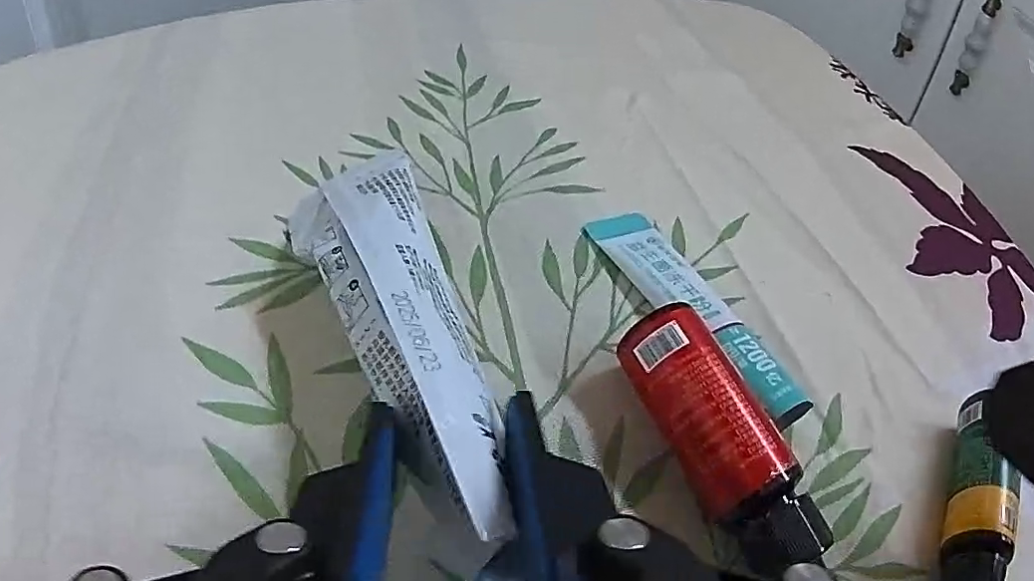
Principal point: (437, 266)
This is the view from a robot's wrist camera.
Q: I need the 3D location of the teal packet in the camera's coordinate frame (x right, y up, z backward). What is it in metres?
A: [0.056, 0.009, -0.188]
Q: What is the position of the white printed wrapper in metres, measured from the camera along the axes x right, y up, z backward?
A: [-0.019, 0.009, -0.130]
